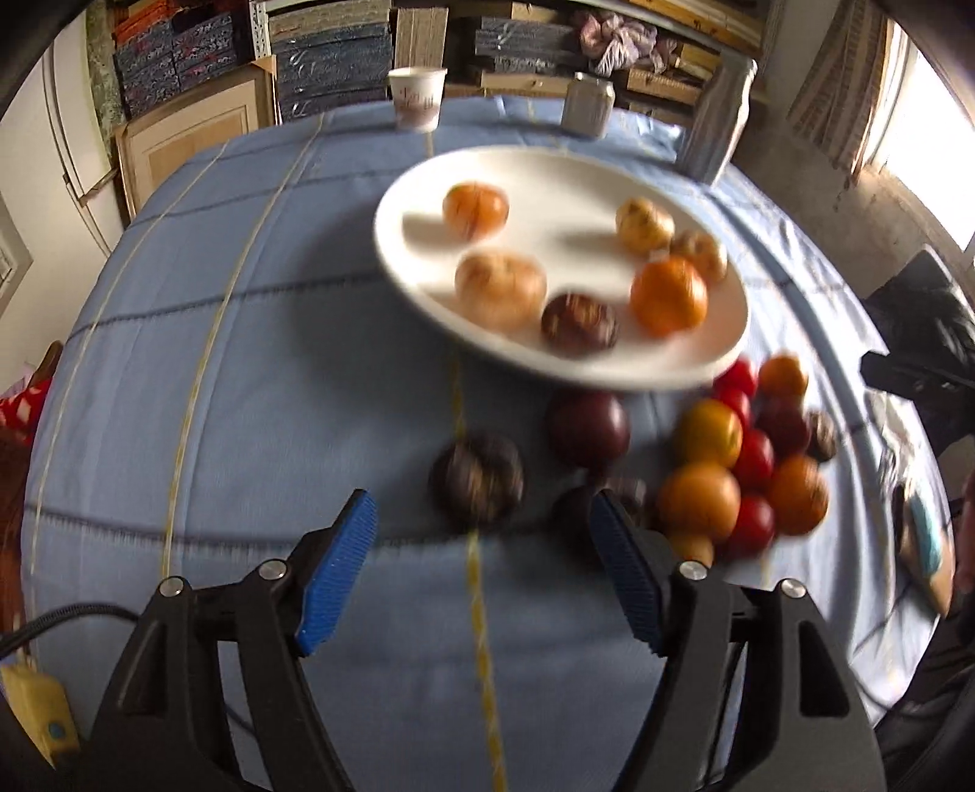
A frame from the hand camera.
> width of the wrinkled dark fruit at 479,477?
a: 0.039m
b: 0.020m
a
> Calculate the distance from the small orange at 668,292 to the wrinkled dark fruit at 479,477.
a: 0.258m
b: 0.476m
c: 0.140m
c
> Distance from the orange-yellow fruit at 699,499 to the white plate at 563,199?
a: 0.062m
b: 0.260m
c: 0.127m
b
